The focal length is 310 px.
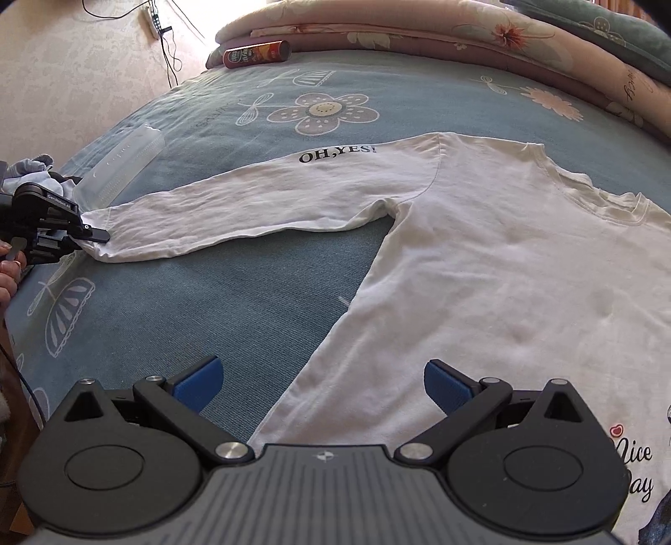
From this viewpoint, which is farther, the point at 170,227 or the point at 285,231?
the point at 170,227

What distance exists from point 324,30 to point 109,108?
1075 millimetres

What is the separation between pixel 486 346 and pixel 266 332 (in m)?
0.155

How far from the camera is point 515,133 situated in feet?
1.129

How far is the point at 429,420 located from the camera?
16.9cm

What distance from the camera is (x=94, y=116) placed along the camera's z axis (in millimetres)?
983

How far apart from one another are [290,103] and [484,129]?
32.1cm

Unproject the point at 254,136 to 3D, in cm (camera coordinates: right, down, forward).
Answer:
(-10.2, -22.0, 40.8)

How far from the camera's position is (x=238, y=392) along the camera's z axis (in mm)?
200

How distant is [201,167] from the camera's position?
1.252ft

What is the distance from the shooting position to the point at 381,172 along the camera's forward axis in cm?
30.6

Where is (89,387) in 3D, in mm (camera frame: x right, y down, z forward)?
(-72, 31, 72)

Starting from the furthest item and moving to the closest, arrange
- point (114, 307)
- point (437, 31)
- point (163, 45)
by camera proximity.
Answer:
point (163, 45), point (437, 31), point (114, 307)

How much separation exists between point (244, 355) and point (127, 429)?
0.519 ft

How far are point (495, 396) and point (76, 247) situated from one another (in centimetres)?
44.2

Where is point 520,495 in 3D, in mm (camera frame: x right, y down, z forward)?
(35, 37, 38)

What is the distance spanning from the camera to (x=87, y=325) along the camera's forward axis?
0.848 ft

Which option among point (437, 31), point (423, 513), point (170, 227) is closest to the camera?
point (423, 513)

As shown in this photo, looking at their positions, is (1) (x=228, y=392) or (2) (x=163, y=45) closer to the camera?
(1) (x=228, y=392)

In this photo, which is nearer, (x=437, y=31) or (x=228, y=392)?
(x=228, y=392)

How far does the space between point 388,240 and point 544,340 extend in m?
0.145

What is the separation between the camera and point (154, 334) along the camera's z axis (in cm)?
23.7

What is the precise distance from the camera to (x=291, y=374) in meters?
0.203
